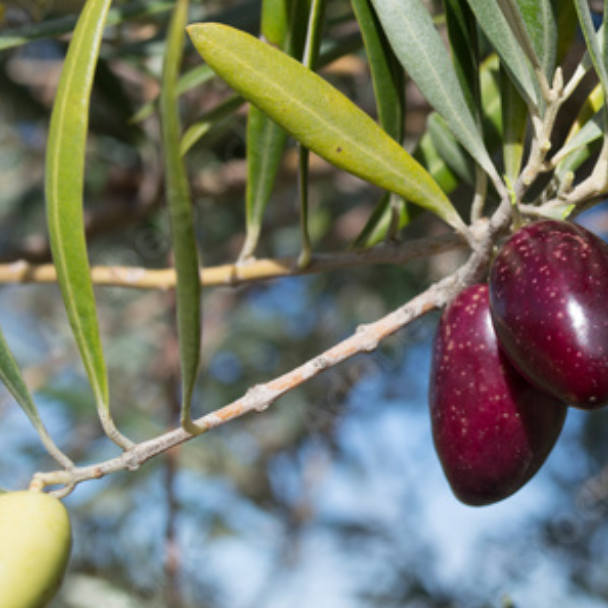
Prompt: Would a 0.04 metres slot accommodate the dark purple olive at pixel (x=486, y=408) widthwise?
Response: yes

Prompt: I'm wondering how far the olive stem at pixel (x=308, y=367) is from the dark purple olive at pixel (x=486, y=408).
Response: 0.02 metres

Prompt: Depth-wise, the olive stem at pixel (x=308, y=367) or the olive leaf at pixel (x=181, y=213): which comes first?
Response: the olive leaf

Prompt: What is the depth value of the dark purple olive at pixel (x=486, y=408)?
Response: 0.19 metres

